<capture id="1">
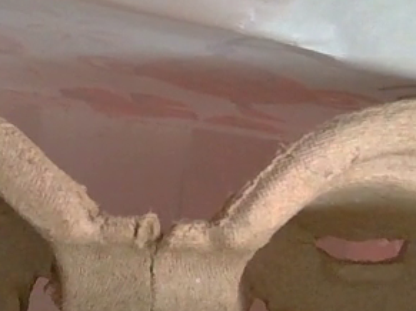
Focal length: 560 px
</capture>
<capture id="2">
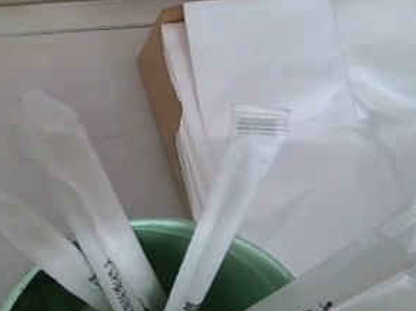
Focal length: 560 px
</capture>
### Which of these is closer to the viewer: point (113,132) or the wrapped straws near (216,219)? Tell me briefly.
The wrapped straws near (216,219).

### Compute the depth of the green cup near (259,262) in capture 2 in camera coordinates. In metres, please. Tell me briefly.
It's 0.177 m away.

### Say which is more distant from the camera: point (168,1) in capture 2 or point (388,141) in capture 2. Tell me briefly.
That's point (168,1) in capture 2.

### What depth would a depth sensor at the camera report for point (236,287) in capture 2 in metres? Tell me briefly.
Its depth is about 0.194 m.

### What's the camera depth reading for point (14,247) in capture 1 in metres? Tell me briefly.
The camera is 0.111 m from point (14,247) in capture 1.

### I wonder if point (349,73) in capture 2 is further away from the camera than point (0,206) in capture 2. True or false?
True

